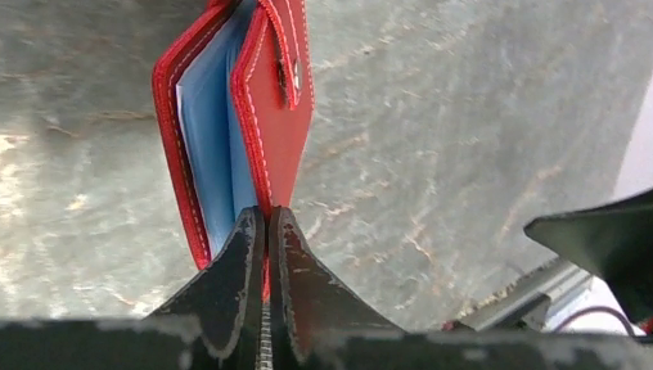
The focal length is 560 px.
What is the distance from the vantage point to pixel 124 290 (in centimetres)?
21.8

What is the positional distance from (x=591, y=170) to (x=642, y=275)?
1.002 ft

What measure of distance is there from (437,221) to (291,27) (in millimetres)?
265

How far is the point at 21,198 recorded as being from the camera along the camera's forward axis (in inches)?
6.82

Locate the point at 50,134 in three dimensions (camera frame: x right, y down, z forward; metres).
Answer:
(-0.090, -0.016, 0.173)

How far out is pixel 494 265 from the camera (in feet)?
1.72

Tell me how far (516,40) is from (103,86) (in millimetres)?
312

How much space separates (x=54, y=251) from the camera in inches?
7.42

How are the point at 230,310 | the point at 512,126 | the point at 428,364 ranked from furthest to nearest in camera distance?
the point at 512,126
the point at 230,310
the point at 428,364

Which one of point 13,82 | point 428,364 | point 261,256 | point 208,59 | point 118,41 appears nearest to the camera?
point 428,364

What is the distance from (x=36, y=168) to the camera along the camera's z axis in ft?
0.57

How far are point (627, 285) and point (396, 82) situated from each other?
0.21 m

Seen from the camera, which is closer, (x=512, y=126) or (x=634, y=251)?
(x=634, y=251)

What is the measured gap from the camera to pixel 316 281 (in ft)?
0.31

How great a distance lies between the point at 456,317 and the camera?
499mm

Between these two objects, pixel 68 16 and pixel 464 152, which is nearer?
pixel 68 16

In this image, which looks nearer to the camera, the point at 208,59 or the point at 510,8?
the point at 208,59

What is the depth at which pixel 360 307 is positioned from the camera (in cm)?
8.5

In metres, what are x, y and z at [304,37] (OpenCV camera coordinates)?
(-0.008, -0.052, 0.194)

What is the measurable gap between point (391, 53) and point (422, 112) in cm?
5.5

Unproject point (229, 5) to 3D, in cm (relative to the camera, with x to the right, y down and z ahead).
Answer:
(-2.7, -5.0, 15.0)

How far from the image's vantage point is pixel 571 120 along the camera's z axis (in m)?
0.55

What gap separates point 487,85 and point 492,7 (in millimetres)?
55
